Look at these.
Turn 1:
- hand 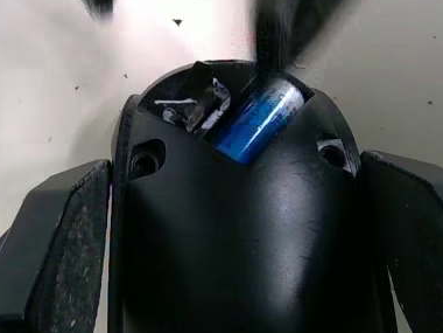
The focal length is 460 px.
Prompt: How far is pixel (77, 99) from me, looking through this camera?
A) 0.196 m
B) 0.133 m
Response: B) 0.133 m

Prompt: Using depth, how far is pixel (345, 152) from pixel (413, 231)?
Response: 0.026 m.

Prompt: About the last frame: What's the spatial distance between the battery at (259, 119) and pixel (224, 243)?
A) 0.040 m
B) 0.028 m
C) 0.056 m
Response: B) 0.028 m

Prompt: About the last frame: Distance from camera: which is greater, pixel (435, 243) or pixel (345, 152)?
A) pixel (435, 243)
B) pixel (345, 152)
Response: B) pixel (345, 152)

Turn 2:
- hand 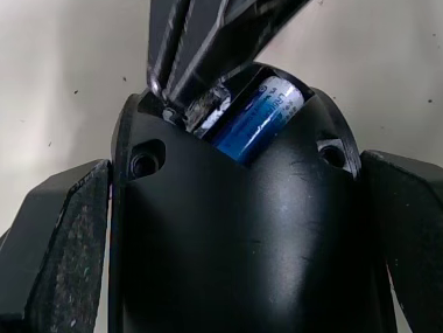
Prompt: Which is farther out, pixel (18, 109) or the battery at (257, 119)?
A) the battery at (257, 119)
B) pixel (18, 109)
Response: B) pixel (18, 109)

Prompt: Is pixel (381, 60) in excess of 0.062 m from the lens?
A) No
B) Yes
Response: B) Yes

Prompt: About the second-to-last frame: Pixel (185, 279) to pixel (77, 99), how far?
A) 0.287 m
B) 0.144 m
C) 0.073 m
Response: C) 0.073 m

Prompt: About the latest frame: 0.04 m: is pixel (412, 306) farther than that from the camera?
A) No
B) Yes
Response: B) Yes

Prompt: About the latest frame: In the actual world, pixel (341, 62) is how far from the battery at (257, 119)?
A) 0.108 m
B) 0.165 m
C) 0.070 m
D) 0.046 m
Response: C) 0.070 m

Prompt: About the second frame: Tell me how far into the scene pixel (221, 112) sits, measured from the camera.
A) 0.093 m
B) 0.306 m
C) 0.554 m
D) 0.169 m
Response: A) 0.093 m

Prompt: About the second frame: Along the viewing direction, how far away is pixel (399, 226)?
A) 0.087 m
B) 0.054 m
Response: A) 0.087 m

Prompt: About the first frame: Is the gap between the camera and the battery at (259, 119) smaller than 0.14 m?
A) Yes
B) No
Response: A) Yes

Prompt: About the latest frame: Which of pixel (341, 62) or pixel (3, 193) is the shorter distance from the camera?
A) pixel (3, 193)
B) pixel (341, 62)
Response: A) pixel (3, 193)

